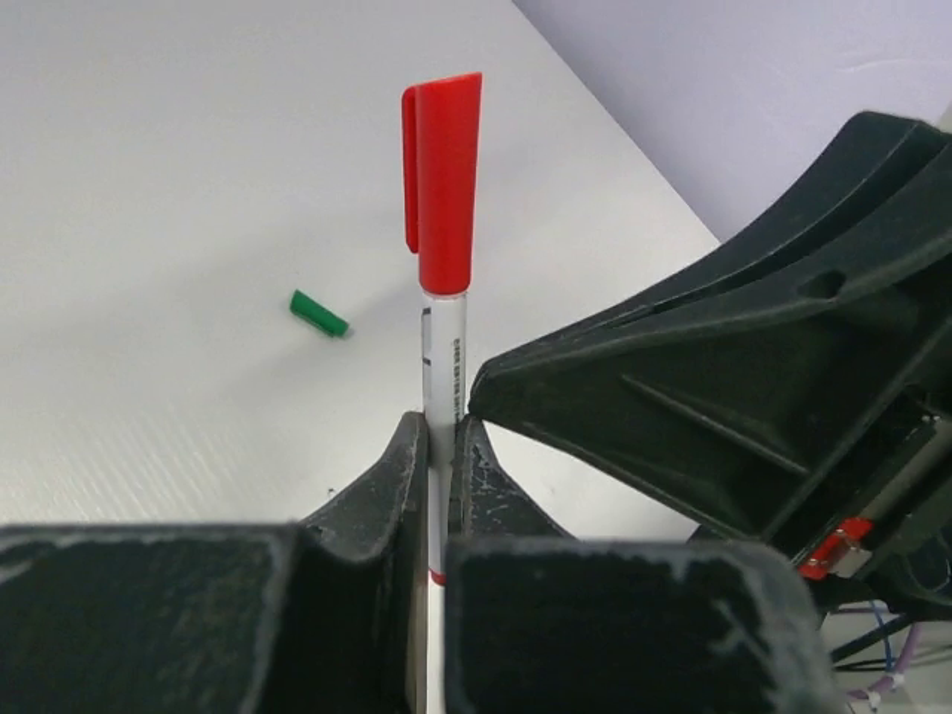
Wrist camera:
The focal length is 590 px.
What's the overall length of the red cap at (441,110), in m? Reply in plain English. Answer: Based on the photo, the length of the red cap at (441,110) is estimated at 0.040 m.
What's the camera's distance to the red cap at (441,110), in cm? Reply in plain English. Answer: The depth of the red cap at (441,110) is 9.8 cm.
